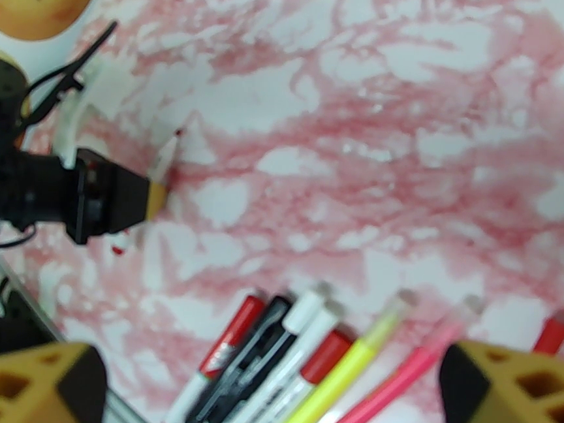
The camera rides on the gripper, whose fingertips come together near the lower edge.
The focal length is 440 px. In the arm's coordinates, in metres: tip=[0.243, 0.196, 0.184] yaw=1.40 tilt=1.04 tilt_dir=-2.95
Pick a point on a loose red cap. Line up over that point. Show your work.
Loose red cap: at (553, 332)
Spot straight below the gripper: (433, 356)
Gap right in the image ≈ 0.074 m
Gap up in the image ≈ 0.001 m
Image right, in the arm's axes = (cos(yaw), sin(yaw)) = (cos(1.40), sin(1.40)) = (0.170, 0.985)
Image up, in the arm's axes = (-sin(yaw), cos(yaw)) = (-0.985, 0.170)
Move = gap right × image right + gap up × image up = 0.074 × (0.170, 0.985) + 0.001 × (-0.985, 0.170) = (0.012, 0.073) m
New position = tip + move = (0.243, 0.196) + (0.012, 0.073) = (0.255, 0.269) m
Distance to move = √(0.012² + 0.073²) = 0.074 m
Lined up to begin with (within 0.02 m)? 0.074 ≥ 0.02, so no
